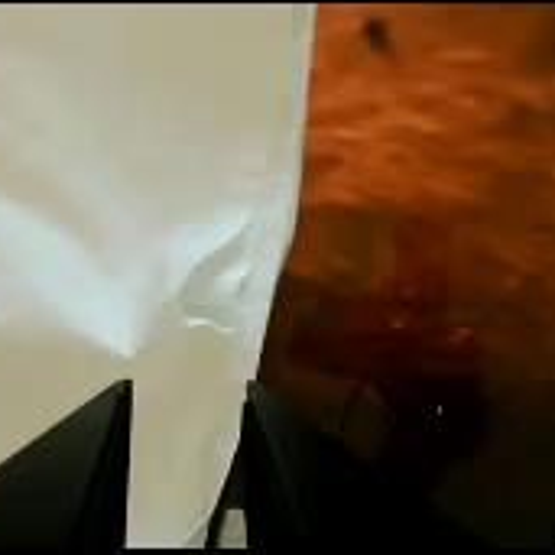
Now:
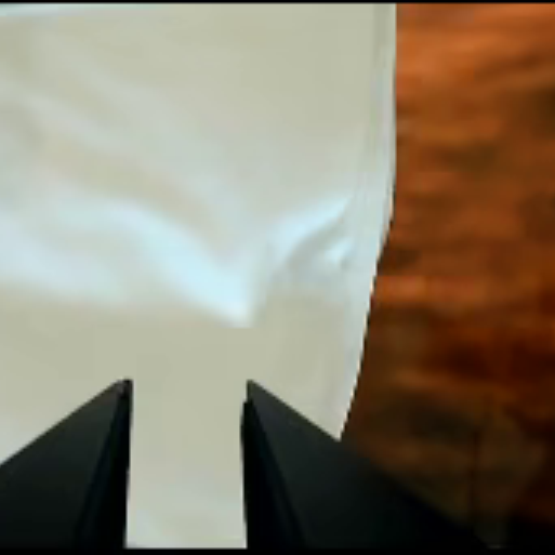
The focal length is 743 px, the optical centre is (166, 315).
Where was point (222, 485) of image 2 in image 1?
hidden
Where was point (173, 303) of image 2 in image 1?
[53, 327]
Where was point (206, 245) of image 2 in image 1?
[90, 265]
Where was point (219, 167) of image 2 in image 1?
[105, 180]
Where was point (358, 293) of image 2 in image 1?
[252, 324]
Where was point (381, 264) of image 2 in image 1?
[276, 295]
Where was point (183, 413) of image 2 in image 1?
hidden
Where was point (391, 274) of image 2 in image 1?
[286, 305]
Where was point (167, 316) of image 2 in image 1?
[46, 341]
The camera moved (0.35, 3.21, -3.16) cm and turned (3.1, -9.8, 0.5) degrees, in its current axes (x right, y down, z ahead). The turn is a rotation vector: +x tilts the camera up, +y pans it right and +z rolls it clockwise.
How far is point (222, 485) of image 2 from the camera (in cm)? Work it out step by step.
Match in image 1: hidden, so can't triangulate
Estimated depth ≈ 38.8 cm
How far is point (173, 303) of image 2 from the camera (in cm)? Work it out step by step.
Match in image 1: (53, 327)
Lens distortion: small
With the camera's turn undone = (53, 327) rotated by (-3.1, 9.8, -0.5) degrees = (181, 367)
Disparity in y = 367 − 303 = 64 px
Pixels from centre = 367 − 315 = 52 px
Depth = (focal length × move down − pixels from centre × move ahead) ÷ disparity = (743 × 3.21 − 52 × (-3.16)) ÷ 64 = (2385.03 − (-164.32)) ÷ 64 = 2549.35 ÷ 64 = 39.8 cm
